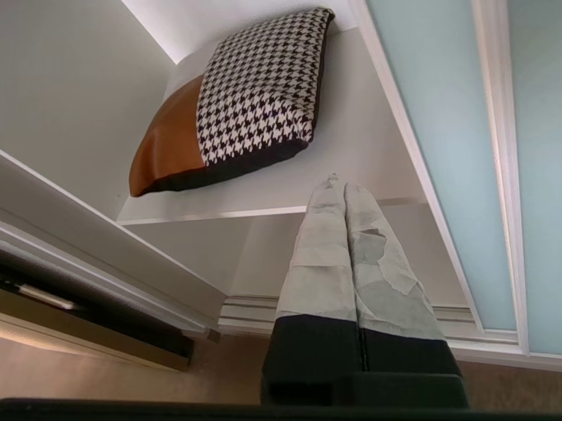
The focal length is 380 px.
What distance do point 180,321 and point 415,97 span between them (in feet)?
3.242

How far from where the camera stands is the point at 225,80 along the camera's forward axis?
2.285ft

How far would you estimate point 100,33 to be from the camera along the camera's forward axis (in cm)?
85.5

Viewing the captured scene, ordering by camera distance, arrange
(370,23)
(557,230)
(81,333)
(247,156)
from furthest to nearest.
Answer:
(81,333)
(247,156)
(557,230)
(370,23)

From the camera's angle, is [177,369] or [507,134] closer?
[507,134]

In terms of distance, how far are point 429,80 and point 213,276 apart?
3.135 feet

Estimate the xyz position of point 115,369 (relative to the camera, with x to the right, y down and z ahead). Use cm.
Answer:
(-58.3, 56.3, 137.4)

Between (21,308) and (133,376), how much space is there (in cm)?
60.5

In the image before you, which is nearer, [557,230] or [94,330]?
[557,230]

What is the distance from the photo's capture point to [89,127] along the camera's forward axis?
83.1cm

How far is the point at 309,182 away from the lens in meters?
0.622

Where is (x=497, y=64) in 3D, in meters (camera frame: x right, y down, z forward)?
(0.134, -0.091, 0.225)

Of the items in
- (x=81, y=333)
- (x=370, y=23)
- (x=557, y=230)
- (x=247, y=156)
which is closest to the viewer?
(x=370, y=23)

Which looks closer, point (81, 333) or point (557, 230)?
point (557, 230)

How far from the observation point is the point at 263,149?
0.631 metres

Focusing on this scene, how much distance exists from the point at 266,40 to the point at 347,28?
18.5cm

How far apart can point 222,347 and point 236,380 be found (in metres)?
0.120

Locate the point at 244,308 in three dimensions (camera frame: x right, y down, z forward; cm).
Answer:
(-10.4, 29.1, 113.1)

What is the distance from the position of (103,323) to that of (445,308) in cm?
86.1

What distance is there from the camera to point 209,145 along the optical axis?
671 mm

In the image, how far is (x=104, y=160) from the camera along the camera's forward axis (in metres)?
0.856

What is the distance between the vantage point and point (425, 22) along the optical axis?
0.791ft

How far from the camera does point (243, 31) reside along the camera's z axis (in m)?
0.827
